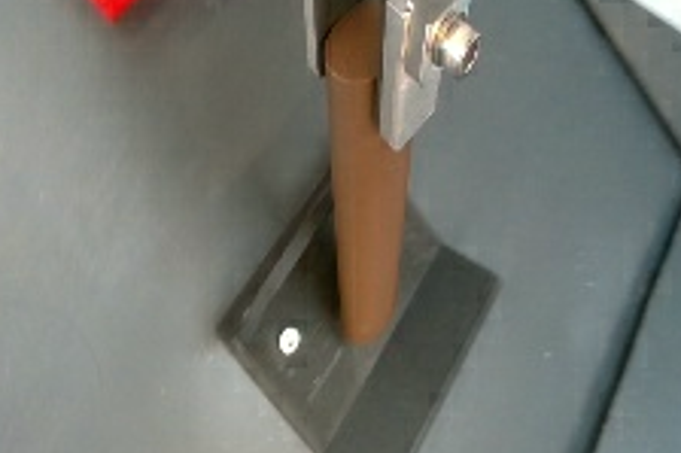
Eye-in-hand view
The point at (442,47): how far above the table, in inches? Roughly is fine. 7 inches
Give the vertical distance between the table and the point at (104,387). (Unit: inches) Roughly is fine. 0 inches
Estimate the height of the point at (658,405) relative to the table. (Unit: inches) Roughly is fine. 1 inch
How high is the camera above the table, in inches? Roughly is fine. 10 inches
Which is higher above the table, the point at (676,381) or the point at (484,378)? the point at (676,381)
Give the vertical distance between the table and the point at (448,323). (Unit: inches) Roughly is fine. 1 inch
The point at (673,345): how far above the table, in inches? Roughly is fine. 1 inch
